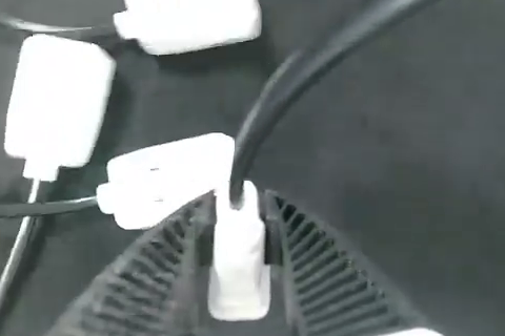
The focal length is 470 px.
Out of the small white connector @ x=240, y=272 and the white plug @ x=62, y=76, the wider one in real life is the white plug.
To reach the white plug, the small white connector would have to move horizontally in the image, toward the left.
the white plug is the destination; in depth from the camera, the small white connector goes farther
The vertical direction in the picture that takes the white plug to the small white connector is down.
